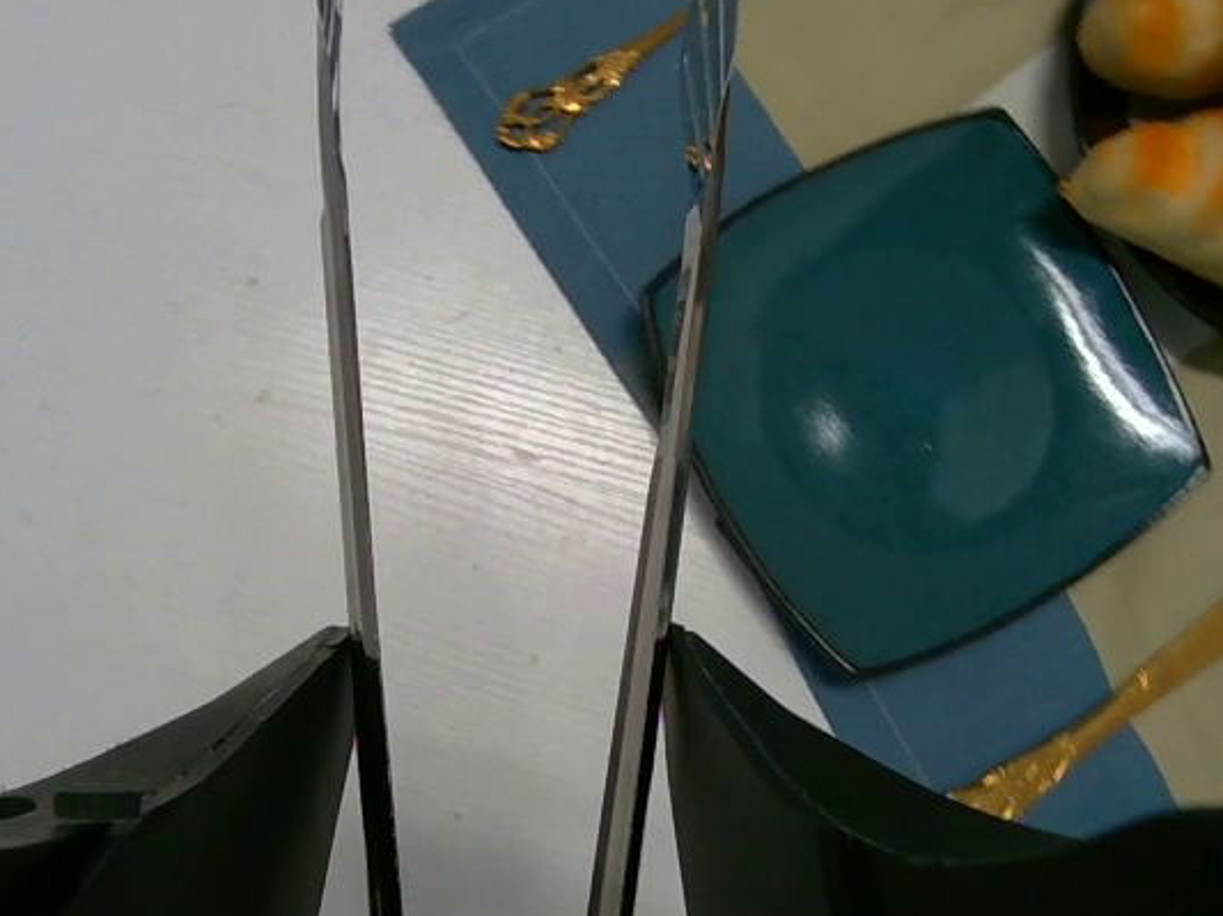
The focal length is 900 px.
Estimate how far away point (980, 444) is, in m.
0.345
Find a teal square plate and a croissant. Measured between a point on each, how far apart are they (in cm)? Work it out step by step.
Teal square plate: pixel (941, 414), depth ≈ 34.5 cm
Croissant: pixel (1175, 44), depth ≈ 32.8 cm
Difference across the image ≈ 15.6 cm
Depth difference = 34.5 − 32.8 = 1.7 cm
Distance = √(difference across the image² + depth difference²) = √(15.6² + 1.7²) = 15.7 cm
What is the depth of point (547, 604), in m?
0.347
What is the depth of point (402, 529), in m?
0.345
